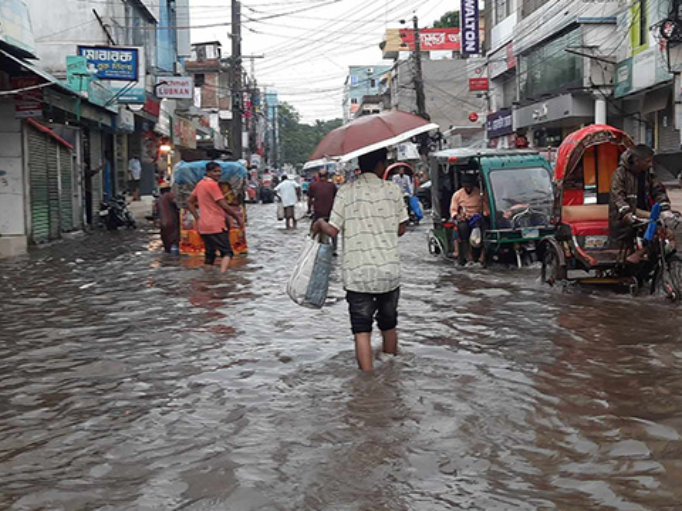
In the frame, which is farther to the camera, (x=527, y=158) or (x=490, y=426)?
(x=527, y=158)

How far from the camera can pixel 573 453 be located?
486 centimetres

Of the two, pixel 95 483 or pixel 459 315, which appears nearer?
pixel 95 483

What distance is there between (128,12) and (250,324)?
27.0 meters

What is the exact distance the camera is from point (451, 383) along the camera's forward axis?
6.58 metres

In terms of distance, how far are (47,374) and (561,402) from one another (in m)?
3.83

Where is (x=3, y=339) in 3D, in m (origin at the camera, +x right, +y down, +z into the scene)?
(-3.06, 0.77, 8.72)

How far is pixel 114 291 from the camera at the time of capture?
12428mm

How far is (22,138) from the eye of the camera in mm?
21514

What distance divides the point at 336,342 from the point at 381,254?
1.74 metres

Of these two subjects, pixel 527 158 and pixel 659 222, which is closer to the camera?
pixel 659 222

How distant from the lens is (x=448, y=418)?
222 inches

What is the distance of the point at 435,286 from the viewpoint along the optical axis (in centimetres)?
1280

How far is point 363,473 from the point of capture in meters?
4.61

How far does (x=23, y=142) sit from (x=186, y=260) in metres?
7.16

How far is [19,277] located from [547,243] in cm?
769

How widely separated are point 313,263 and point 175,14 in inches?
1604

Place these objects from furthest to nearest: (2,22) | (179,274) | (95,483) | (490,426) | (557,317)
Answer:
(2,22) → (179,274) → (557,317) → (490,426) → (95,483)

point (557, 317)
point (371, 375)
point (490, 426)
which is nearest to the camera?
point (490, 426)

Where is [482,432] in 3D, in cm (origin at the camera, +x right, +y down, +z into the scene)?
(81, 101, 534)

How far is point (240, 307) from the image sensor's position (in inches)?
423

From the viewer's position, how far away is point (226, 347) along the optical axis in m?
8.24

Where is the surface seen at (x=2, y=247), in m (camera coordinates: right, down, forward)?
(-6.71, -0.15, 19.08)
